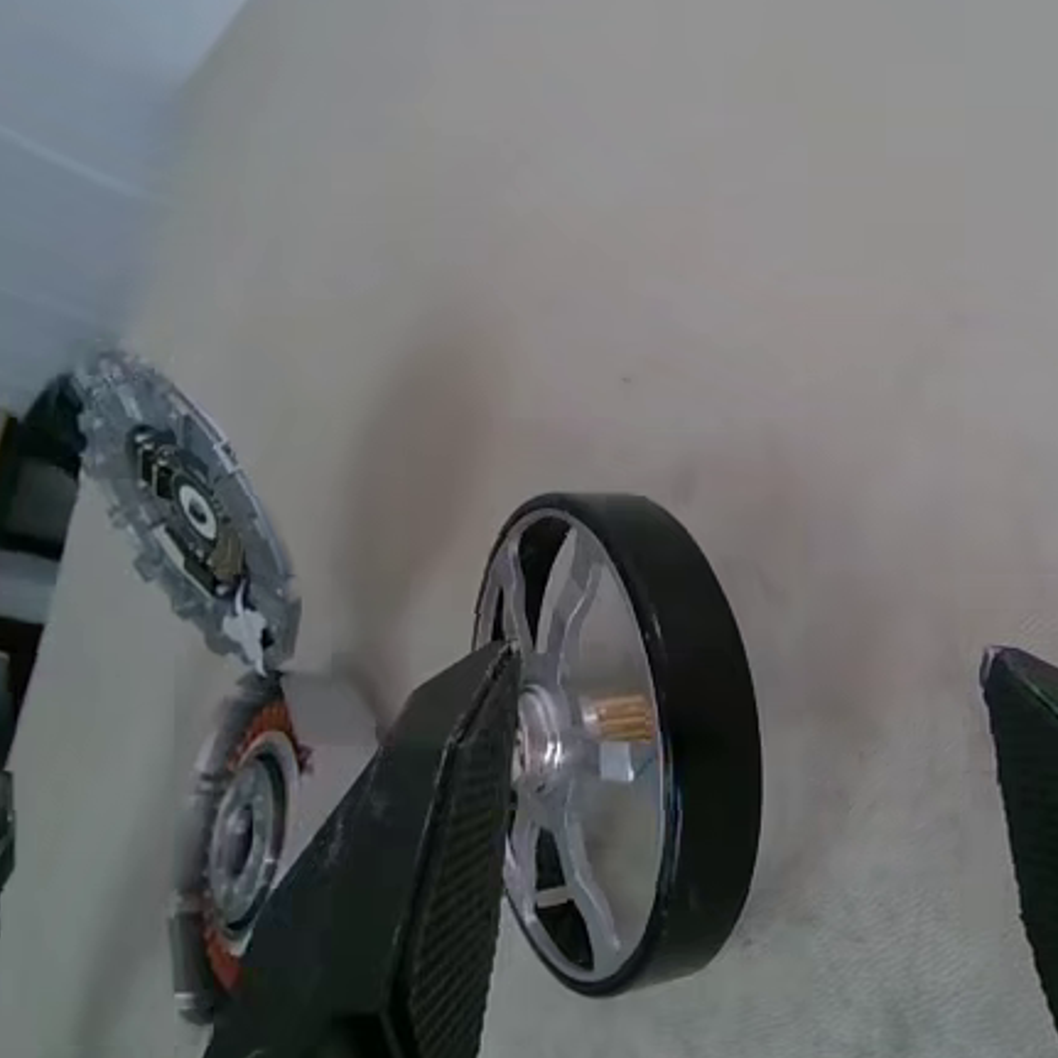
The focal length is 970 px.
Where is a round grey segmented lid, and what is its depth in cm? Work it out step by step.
Position in the image: (190, 511)
Edge pixels: (101, 352), (269, 668)
Span in the image = √((269 − 101)² + (668 − 352)²) = 358 px
Real span ≈ 9.0 cm
Depth = focal length × real span / span in the image = 970 × 9.0 / 358 = 24.4 cm
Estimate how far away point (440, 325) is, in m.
0.280
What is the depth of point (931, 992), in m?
0.123
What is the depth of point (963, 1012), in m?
0.119
